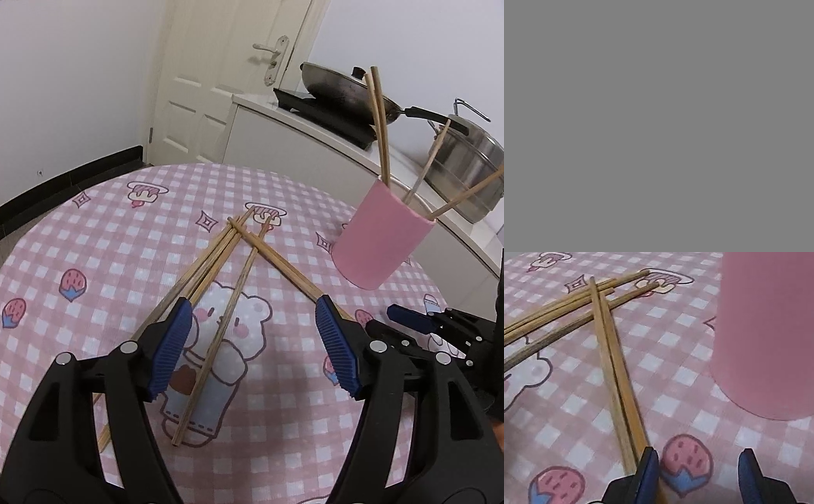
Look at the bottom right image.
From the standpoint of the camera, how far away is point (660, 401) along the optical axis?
0.534ft

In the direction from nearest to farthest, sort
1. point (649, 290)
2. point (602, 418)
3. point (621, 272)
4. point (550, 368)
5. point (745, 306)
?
point (745, 306) < point (602, 418) < point (550, 368) < point (649, 290) < point (621, 272)

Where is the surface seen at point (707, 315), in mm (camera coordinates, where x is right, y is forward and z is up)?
(36, 213, 47)

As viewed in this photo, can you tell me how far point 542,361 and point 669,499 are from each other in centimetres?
12.6

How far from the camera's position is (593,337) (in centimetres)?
20.4

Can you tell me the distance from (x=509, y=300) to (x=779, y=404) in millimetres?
250

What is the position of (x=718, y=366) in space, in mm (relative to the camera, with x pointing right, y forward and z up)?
(33, 163, 6)

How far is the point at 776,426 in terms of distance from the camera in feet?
0.482

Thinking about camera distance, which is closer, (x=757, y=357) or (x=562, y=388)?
(x=757, y=357)

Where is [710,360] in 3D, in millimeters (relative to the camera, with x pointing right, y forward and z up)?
(32, 181, 11)

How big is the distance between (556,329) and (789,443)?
6.96 inches

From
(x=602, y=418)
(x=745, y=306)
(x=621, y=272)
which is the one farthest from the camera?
(x=621, y=272)

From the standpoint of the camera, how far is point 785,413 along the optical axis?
0.476 feet

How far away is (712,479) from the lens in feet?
0.427

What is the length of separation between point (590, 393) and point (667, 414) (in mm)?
48

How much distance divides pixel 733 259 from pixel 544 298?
192mm

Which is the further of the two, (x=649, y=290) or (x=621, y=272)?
(x=621, y=272)

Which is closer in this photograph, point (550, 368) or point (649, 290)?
point (550, 368)

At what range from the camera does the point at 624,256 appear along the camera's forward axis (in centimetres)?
29.2

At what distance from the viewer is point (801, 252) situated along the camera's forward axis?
84 millimetres

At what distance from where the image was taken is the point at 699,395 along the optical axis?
164 millimetres

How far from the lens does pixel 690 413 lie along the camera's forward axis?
0.512 feet

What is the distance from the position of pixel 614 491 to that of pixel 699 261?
0.809 feet
